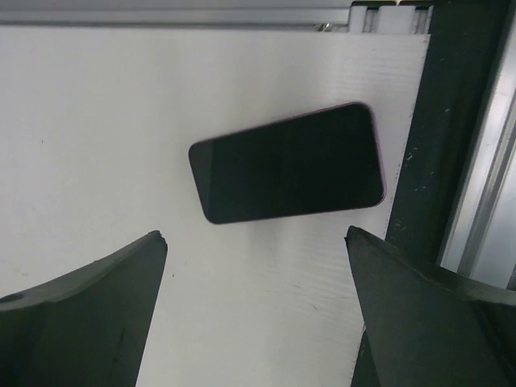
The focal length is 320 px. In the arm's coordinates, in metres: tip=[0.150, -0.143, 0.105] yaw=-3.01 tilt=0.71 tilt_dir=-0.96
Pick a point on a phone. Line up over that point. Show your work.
Phone: pixel (312, 163)
Spot straight below the gripper: (302, 192)
Offset right in the image ~ 0.006 m
Offset up in the image ~ 0.021 m
Image right, in the arm's axes = (cos(yaw), sin(yaw)) = (cos(-3.01), sin(-3.01)) = (-0.991, -0.131)
Image up, in the arm's axes = (-sin(yaw), cos(yaw)) = (0.131, -0.991)
Move = offset right * image right + offset up * image up = 0.006 * (-0.991, -0.131) + 0.021 * (0.131, -0.991) = (-0.003, -0.022) m
New position = tip + move = (0.150, -0.143) + (-0.003, -0.022) = (0.147, -0.165) m
Distance to move = sqrt((-0.003)**2 + (-0.022)**2) = 0.022 m
Already lined up (within 0.02 m)? 0.022 >= 0.02, so no
